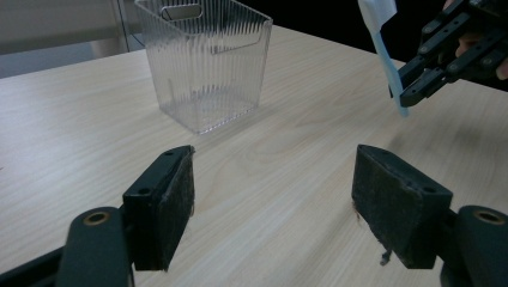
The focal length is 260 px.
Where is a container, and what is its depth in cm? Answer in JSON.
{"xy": [223, 68], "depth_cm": 25.1}
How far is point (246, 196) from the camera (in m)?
0.22
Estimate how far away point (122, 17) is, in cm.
137.6
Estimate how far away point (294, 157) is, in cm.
26.2
